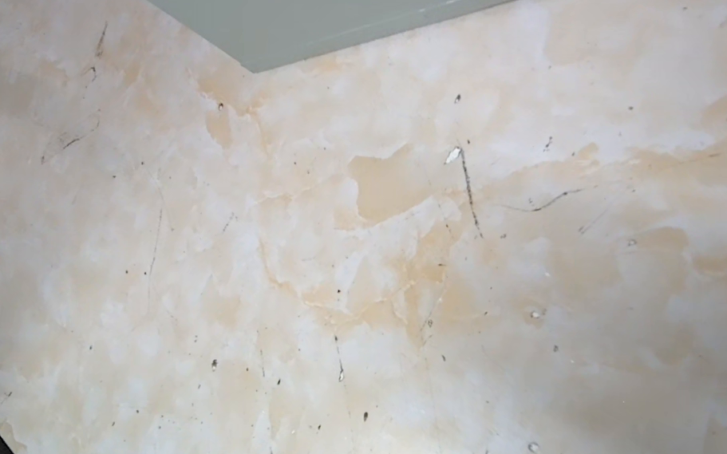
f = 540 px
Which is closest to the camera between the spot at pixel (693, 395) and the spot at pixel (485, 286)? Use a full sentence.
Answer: Depth-wise, of the spot at pixel (693, 395) and the spot at pixel (485, 286), the nearer is the spot at pixel (693, 395).
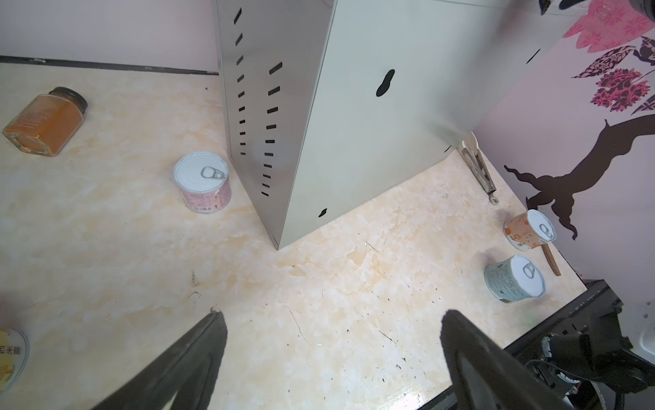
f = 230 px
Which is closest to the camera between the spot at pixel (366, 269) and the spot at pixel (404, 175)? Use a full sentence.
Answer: Depth-wise, of the spot at pixel (366, 269) and the spot at pixel (404, 175), the nearer is the spot at pixel (366, 269).
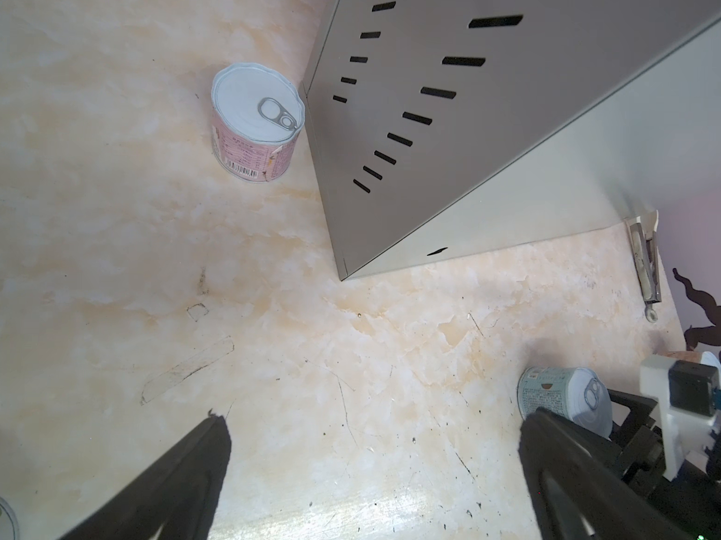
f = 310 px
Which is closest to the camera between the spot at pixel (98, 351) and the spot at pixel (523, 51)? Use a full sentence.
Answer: Depth-wise, of the spot at pixel (98, 351) and the spot at pixel (523, 51), the nearer is the spot at pixel (523, 51).
